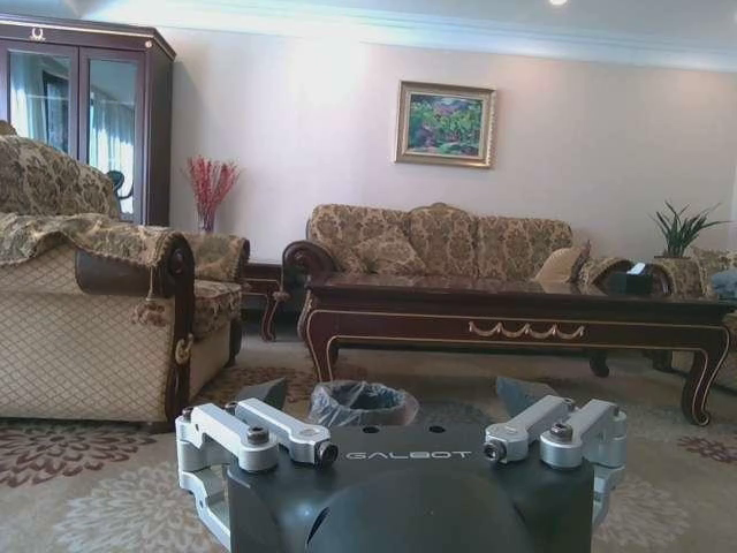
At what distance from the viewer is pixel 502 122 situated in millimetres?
3751

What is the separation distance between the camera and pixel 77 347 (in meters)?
1.416

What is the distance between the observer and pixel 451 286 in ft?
5.775

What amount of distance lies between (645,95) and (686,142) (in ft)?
1.808

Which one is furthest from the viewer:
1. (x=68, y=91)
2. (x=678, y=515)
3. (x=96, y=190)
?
(x=68, y=91)

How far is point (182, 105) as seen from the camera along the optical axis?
11.708ft

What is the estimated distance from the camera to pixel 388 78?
3.662m

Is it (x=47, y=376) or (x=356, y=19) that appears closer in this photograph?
(x=47, y=376)

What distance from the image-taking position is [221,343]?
2.070 metres

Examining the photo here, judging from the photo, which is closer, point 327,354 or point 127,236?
point 127,236

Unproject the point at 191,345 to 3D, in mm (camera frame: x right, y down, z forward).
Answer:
(-642, 223, 1633)

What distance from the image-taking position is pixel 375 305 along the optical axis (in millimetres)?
1684

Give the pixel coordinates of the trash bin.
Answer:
[347, 406]

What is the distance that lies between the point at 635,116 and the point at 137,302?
13.471 feet

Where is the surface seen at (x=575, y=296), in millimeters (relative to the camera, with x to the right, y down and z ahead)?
(778, 50, 1711)

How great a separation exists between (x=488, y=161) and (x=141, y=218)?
270.5 centimetres

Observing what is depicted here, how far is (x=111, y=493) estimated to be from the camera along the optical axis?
1.122 m

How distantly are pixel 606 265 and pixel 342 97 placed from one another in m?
2.346
